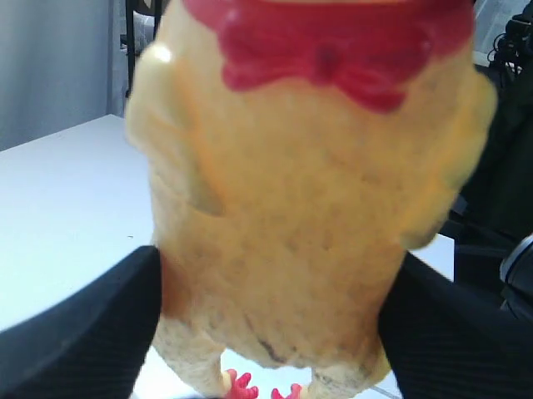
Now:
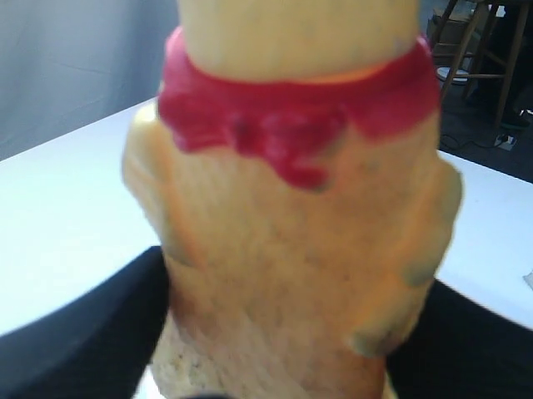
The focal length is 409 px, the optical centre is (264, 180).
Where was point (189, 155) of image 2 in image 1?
moved
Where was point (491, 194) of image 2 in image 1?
hidden
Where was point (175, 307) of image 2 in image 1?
on the gripper
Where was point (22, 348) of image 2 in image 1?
on the gripper
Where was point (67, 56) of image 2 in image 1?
out of view
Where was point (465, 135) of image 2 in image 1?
hidden
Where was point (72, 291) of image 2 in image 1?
out of view
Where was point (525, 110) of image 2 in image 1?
hidden
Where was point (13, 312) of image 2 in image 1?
out of view
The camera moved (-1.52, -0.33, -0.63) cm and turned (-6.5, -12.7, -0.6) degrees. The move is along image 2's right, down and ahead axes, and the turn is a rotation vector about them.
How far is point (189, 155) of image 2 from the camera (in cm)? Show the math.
Match in image 1: it moved, so can't triangulate
Depth by eye ≈ 7.8 cm
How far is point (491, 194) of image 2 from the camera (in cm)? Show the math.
Match in image 1: hidden, so can't triangulate
Depth by eye ≈ 58.4 cm
